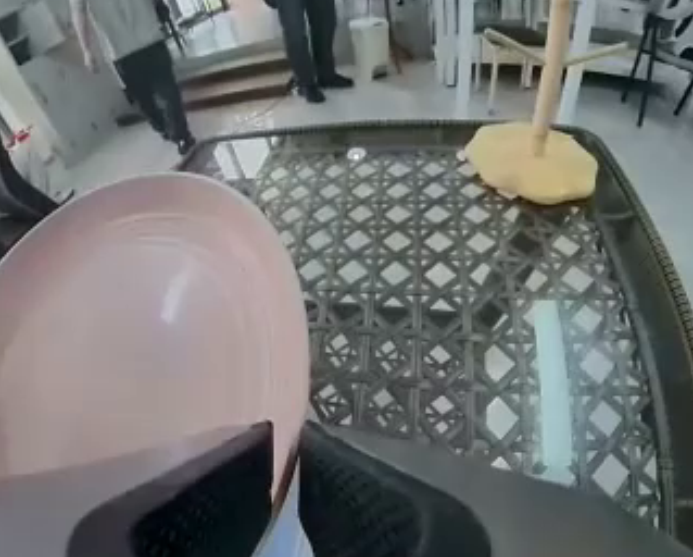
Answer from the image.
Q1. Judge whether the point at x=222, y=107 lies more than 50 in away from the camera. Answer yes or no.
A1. yes

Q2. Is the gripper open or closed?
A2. The gripper is nearly closed, with its jaws pinched on the rim of a dish.

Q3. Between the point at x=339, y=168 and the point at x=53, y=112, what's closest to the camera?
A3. the point at x=339, y=168

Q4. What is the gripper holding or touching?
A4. A pink plate

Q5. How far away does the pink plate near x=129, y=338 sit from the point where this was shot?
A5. 6.0 in

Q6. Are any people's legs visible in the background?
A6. Yes, they are

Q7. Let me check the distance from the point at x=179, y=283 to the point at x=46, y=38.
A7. 121.7 in

